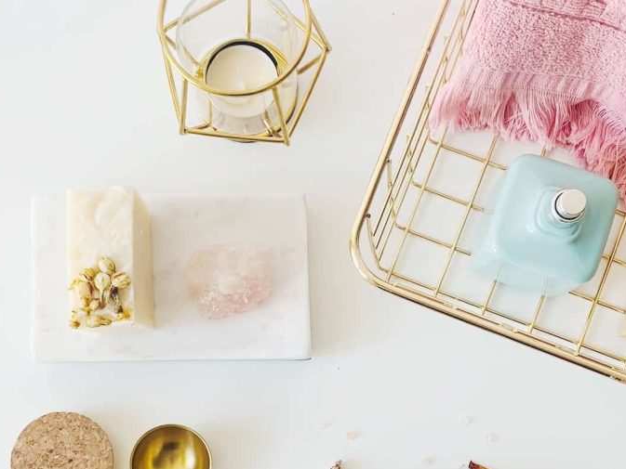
<question>From the image, estimate how long the white marble tray @ (x=171, y=292) really is. [cm] Round it.</question>
<answer>The span of the white marble tray @ (x=171, y=292) along its longest direction is 14 centimetres.</answer>
<question>What distance is the cork lid @ (x=61, y=462) from the camera at in cm? Round it.</question>
<answer>The cork lid @ (x=61, y=462) sits 59 centimetres from the camera.</answer>
<question>Can you tell how far the white marble tray @ (x=171, y=292) is from the camera in cm? Round it.</question>
<answer>The white marble tray @ (x=171, y=292) appears at a camera distance of 60 centimetres.</answer>
<question>Can you estimate how wide the mint green glass bottle @ (x=548, y=227) actually is in cm? Round it.</question>
<answer>The mint green glass bottle @ (x=548, y=227) measures 6 centimetres across.</answer>
<question>what is distance of the mint green glass bottle @ (x=548, y=227) to the camera
[cm] Round it.</question>
<answer>The mint green glass bottle @ (x=548, y=227) sits 51 centimetres from the camera.</answer>
